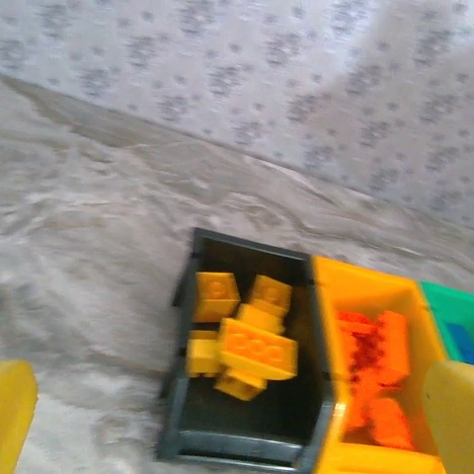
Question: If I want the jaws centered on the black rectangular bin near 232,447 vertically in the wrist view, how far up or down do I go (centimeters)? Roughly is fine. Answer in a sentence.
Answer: According to the wrist camera, the black rectangular bin near 232,447 sits relative to the claw's center line at 18 cm down.

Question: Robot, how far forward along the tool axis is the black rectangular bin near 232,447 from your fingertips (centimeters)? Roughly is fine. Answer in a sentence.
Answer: To be level with the black rectangular bin near 232,447, the gripper must still advance 12 cm.

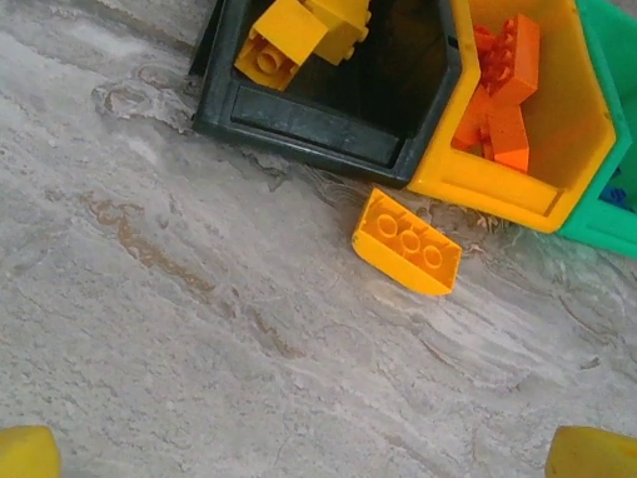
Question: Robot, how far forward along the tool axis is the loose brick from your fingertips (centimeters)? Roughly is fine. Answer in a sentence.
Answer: To be level with the loose brick, the gripper must still advance 19 cm.

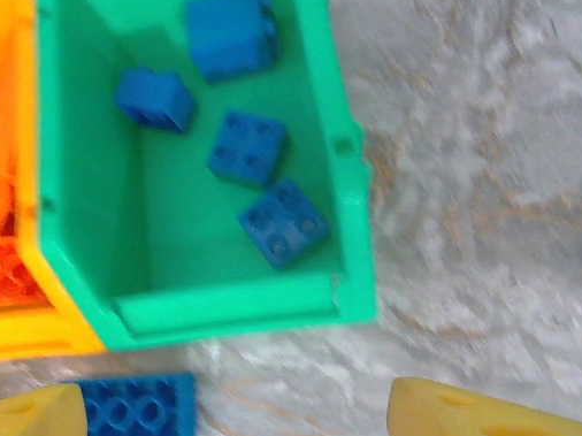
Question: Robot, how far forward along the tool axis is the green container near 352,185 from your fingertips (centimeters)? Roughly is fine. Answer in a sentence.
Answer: To be level with the green container near 352,185, the gripper must still advance 7 cm.

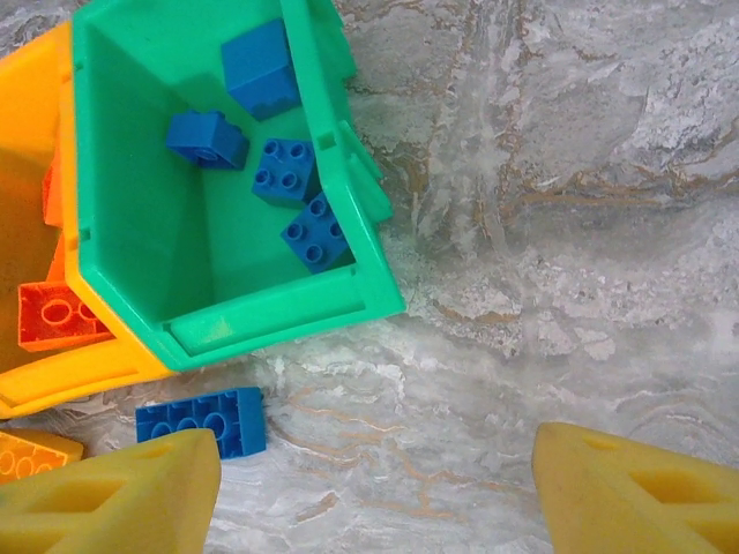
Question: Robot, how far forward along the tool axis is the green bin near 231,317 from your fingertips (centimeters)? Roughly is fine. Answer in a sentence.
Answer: To be level with the green bin near 231,317, the gripper must still advance 10 cm.

